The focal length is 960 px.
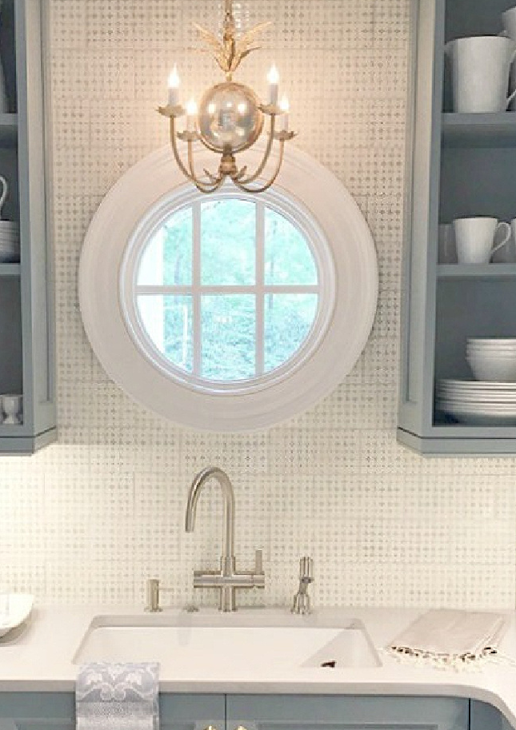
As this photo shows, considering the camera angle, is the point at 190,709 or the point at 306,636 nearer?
the point at 190,709

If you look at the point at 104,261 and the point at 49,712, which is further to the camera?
the point at 104,261

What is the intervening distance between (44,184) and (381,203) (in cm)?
85

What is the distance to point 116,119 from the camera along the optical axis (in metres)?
2.49

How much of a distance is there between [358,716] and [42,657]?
0.71 metres

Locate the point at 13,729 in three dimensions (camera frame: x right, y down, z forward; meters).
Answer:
(-0.52, 0.77, 1.99)

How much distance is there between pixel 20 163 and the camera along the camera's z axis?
2.22 metres

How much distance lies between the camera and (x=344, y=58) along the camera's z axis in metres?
2.49

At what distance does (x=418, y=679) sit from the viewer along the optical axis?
199cm

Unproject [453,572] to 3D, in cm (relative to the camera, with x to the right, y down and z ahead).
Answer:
(52, 55, 255)

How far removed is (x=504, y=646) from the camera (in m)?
2.22

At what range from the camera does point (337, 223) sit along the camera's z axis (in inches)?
97.3

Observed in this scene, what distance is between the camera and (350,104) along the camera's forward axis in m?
2.49

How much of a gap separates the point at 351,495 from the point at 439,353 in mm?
438

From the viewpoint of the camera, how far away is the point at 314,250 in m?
2.50

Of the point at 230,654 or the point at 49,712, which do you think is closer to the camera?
the point at 49,712

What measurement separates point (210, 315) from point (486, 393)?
29.0 inches

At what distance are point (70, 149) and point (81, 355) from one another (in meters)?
0.53

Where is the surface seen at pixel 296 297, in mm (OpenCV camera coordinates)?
(100, -176, 2517)

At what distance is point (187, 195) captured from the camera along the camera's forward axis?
2486 millimetres

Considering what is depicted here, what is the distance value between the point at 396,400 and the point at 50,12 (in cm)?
132
